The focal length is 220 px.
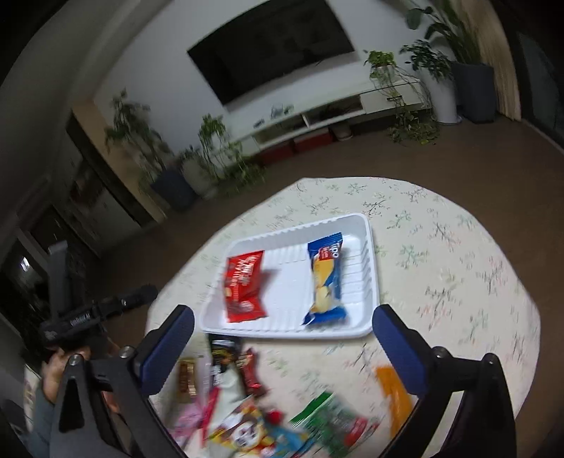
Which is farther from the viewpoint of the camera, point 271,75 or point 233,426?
point 271,75

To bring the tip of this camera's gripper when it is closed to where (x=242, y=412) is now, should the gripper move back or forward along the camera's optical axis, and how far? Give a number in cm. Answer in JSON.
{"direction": "forward", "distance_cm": 4.4}

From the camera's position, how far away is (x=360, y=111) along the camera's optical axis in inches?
55.39

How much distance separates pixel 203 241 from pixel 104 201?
2.443 metres

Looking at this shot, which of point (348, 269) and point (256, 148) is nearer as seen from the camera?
point (348, 269)

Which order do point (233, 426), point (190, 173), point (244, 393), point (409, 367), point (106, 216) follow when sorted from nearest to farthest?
point (409, 367) → point (233, 426) → point (244, 393) → point (190, 173) → point (106, 216)

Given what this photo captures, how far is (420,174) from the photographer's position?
101.7cm

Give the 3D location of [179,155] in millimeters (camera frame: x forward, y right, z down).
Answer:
(2010, -1116, -963)

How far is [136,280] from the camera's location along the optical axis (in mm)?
1882

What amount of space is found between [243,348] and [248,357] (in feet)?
0.102

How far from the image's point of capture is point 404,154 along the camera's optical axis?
119.3 centimetres

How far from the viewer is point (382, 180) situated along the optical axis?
39.9cm

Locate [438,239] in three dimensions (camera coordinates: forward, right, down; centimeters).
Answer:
(25.5, 22.8, -0.8)

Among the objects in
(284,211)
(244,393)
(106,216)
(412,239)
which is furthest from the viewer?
(106,216)

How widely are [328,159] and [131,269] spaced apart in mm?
2485

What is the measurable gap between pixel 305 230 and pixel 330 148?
159.6 cm

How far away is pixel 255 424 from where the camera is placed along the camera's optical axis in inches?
6.32

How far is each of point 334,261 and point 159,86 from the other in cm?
248.7

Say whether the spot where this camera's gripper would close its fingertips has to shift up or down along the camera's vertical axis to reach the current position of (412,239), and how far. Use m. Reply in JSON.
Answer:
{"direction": "up", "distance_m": 0.044}

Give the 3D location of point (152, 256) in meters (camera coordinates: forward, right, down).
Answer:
(2.040, -1.408, 0.131)

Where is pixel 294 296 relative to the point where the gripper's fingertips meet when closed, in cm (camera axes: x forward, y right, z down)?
(18.5, 1.8, 4.1)

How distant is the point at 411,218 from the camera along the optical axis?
30.3 centimetres

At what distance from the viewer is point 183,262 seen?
1607 mm

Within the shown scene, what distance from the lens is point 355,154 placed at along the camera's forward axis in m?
1.460

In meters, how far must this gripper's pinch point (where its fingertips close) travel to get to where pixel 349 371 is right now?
0.155

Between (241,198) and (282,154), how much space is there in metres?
0.591

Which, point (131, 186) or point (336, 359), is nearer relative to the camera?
point (336, 359)
